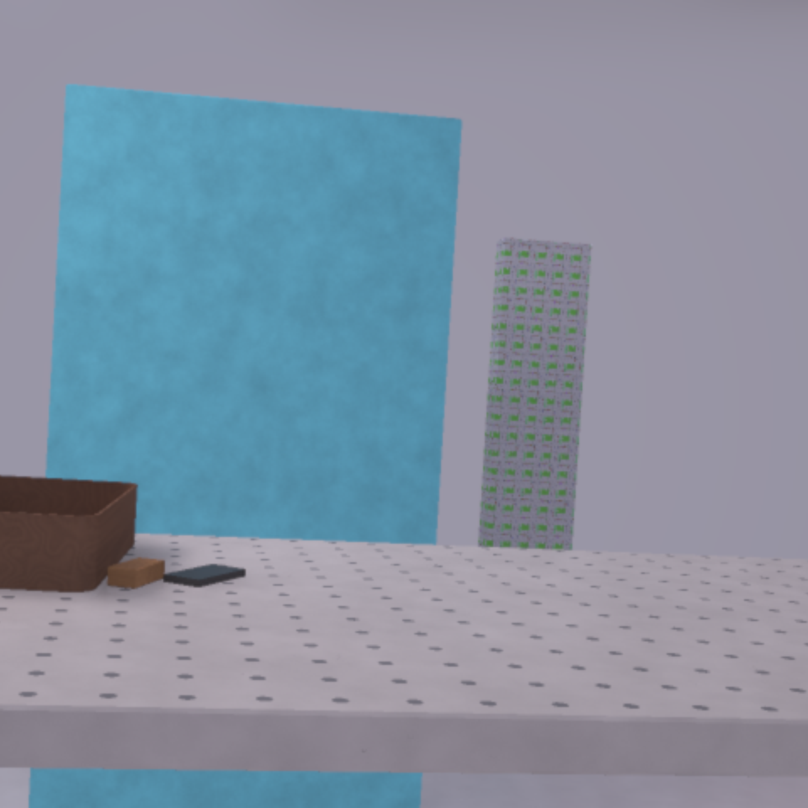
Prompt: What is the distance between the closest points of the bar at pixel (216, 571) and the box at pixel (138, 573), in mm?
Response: 5

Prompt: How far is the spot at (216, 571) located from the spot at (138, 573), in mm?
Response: 75

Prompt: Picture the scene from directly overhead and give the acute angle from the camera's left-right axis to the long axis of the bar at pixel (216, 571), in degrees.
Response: 66

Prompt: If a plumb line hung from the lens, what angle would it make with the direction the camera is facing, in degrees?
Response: 89

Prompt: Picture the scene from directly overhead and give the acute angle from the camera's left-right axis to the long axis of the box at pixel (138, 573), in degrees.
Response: 77

